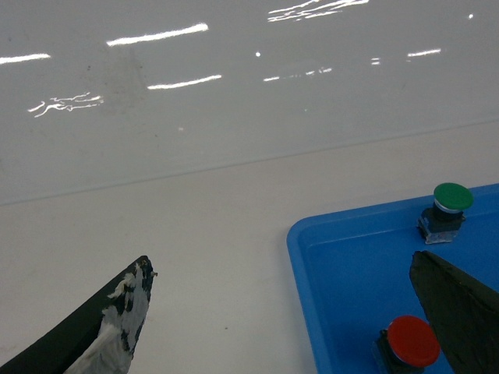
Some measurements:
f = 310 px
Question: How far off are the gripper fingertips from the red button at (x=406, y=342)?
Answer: 7.8 in

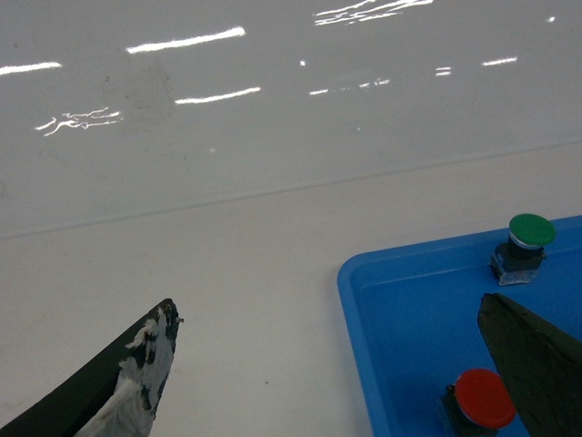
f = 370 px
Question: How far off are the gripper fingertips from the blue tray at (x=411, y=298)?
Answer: 12.0 in

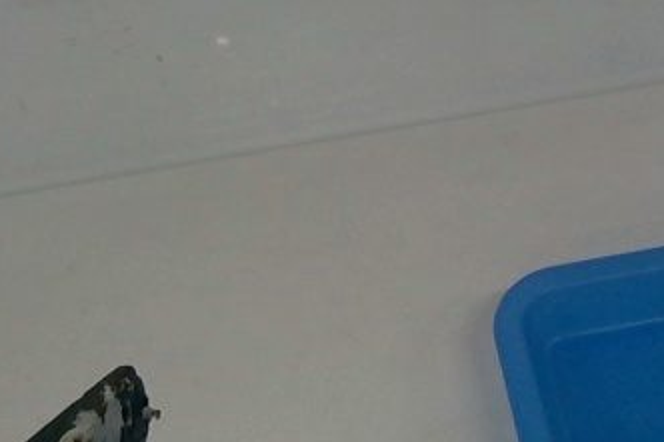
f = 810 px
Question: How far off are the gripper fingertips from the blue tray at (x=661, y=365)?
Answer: 12.0 in

